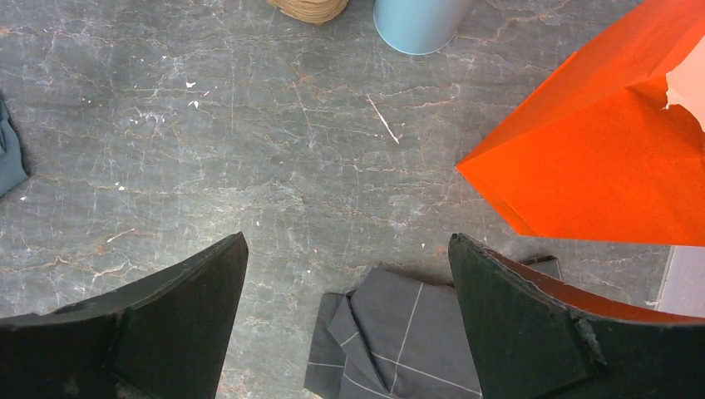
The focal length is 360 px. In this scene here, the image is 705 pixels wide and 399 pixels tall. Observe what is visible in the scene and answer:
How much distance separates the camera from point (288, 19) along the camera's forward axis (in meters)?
0.433

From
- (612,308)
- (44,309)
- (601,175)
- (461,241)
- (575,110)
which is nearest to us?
(612,308)

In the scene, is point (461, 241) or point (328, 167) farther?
point (328, 167)

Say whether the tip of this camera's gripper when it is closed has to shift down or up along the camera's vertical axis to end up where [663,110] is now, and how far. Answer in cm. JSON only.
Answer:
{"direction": "up", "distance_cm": 6.0}

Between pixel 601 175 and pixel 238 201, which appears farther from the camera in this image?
pixel 238 201

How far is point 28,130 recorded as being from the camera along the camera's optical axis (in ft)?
1.356

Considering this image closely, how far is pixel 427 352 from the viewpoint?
0.355 metres

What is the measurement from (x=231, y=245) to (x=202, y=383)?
45mm

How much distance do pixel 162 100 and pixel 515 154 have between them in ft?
1.270

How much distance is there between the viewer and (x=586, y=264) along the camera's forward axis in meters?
0.417

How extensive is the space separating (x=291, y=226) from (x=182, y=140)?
0.534 ft

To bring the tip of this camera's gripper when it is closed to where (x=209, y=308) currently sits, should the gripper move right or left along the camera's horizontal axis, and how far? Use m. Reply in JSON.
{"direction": "left", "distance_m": 0.042}

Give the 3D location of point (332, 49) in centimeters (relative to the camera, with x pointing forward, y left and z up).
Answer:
(43.1, 2.2, 18.2)

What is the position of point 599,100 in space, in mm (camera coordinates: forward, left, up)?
(193, -135, 55)

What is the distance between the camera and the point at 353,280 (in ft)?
1.339

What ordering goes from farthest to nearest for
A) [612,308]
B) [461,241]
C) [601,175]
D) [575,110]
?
[601,175]
[575,110]
[461,241]
[612,308]

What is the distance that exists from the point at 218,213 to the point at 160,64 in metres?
0.192

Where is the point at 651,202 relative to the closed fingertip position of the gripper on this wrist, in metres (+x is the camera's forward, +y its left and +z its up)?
(0.069, -0.186, 0.016)

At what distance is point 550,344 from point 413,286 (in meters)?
0.299

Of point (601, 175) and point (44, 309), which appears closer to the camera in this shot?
point (601, 175)

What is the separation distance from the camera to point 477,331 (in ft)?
0.384

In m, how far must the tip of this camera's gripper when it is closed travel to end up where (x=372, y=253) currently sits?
0.267

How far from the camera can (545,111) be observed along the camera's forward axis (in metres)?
0.273

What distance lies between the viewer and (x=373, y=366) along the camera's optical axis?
345mm

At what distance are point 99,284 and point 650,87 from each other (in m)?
0.505

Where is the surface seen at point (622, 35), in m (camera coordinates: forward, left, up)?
(0.281, -0.214, 0.131)

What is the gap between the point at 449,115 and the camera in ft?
1.403
